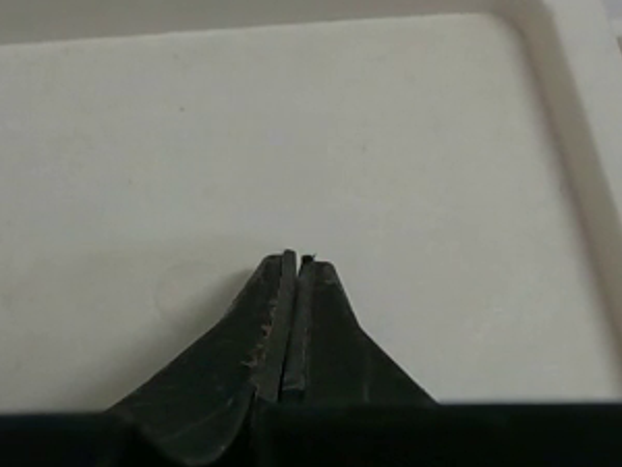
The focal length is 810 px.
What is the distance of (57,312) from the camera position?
13.5 cm

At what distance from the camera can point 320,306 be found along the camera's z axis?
0.117m

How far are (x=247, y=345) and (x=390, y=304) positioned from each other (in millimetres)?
49

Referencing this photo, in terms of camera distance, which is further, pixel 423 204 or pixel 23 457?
pixel 423 204

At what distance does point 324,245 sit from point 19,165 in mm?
55

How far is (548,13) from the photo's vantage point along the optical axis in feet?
0.517

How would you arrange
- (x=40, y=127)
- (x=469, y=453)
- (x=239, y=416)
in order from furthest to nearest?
(x=40, y=127)
(x=239, y=416)
(x=469, y=453)

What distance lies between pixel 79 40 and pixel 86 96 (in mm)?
11

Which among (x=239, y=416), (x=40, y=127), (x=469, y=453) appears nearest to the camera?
(x=469, y=453)

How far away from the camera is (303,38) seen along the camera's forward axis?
15.6 centimetres

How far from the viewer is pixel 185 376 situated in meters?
0.092

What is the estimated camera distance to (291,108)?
15.2 centimetres

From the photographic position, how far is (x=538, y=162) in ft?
0.521

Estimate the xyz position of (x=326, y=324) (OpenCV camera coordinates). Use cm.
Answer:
(0.2, 1.2, 11.0)

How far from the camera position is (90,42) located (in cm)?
14.9

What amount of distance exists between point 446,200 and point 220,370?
0.237 feet

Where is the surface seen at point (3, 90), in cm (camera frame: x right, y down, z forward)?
(-5.5, -2.6, 14.5)

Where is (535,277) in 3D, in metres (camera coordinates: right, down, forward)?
(0.043, 0.008, 0.153)

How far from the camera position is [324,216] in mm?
148

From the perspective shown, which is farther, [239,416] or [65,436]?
[239,416]

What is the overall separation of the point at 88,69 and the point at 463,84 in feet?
0.236

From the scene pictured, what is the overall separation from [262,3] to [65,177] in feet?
0.157

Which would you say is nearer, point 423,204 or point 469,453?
point 469,453
